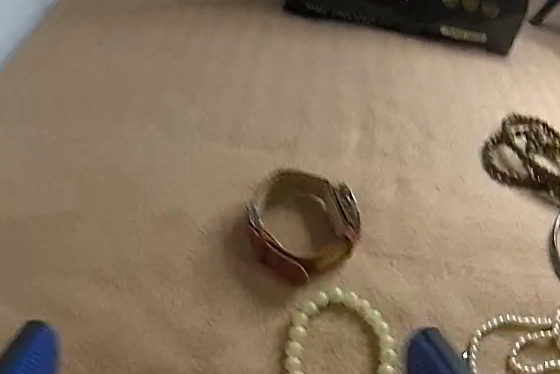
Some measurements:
Camera-to-brown watch range? A rough figure will do. Answer in a sentence.

The range from the camera to the brown watch is 0.24 metres.

How wide must the gripper open to fit around the brown watch? A rough figure will do. Answer in a sentence.

The real width of the brown watch is roughly 0.06 metres.

